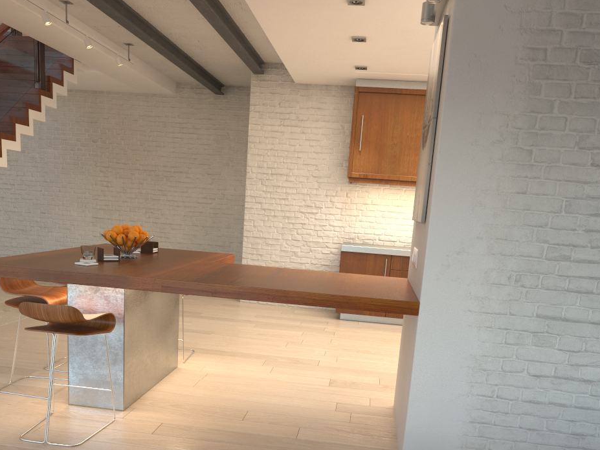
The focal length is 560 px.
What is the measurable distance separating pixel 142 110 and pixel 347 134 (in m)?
3.67

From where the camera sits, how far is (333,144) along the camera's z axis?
7348 millimetres

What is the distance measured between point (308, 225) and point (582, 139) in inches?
190

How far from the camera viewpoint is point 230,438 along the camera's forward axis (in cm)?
312

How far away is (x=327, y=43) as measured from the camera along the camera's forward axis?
18.1 feet

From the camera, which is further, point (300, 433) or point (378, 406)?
point (378, 406)

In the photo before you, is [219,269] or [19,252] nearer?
[219,269]

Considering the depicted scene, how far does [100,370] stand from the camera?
3.44 meters

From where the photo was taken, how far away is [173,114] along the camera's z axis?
919cm

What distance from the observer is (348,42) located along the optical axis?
544 centimetres

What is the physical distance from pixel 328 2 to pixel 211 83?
4371 mm

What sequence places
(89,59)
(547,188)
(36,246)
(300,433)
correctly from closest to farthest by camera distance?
(547,188) < (300,433) < (89,59) < (36,246)

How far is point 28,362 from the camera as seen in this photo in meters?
4.28

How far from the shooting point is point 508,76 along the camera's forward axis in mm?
2782

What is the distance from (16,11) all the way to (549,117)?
15.6 ft

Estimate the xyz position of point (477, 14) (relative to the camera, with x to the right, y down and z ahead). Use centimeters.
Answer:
(81, -95, 279)

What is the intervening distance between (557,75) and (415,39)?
2.62 metres

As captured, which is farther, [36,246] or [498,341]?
[36,246]

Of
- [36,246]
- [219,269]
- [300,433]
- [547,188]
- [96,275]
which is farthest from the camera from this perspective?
[36,246]

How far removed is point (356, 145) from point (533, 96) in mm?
4157

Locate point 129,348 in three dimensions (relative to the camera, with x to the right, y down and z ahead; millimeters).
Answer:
(-1081, 775, 3485)

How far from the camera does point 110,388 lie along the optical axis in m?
3.43

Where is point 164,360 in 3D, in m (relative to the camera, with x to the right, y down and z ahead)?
(-1.02, 1.01, 4.12)
